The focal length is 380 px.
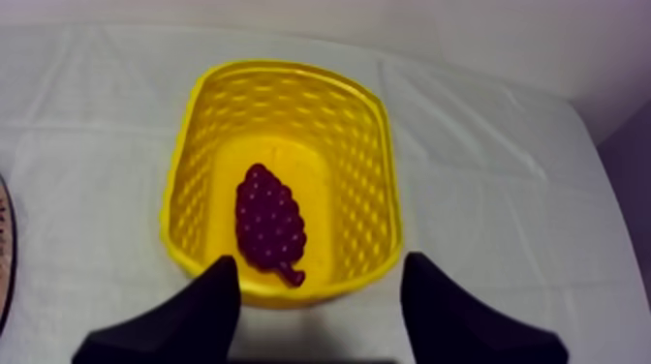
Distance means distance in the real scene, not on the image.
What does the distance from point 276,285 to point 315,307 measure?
0.04 m

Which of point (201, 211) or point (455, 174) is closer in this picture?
point (201, 211)

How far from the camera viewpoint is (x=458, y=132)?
0.51m

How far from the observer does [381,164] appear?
13.22 inches

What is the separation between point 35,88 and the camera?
0.36 meters

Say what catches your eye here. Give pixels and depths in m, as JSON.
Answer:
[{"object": "yellow basket", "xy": [373, 174], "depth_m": 0.345}]

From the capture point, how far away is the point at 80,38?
41.5cm

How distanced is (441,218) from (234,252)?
0.24m

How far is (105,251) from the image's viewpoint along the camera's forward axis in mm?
305

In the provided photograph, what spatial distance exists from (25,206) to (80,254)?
0.300 ft

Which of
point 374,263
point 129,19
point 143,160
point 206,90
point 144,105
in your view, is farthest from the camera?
point 129,19

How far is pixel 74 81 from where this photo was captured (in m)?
0.38

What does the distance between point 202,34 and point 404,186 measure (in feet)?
1.12

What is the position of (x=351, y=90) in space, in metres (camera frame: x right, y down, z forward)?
(0.015, -0.090, 0.358)

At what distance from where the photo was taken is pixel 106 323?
0.898ft

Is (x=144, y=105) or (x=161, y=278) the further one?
(x=144, y=105)

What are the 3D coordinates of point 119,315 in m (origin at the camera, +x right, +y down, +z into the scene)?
(-0.194, 0.118, 0.282)

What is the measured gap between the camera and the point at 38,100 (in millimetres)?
354
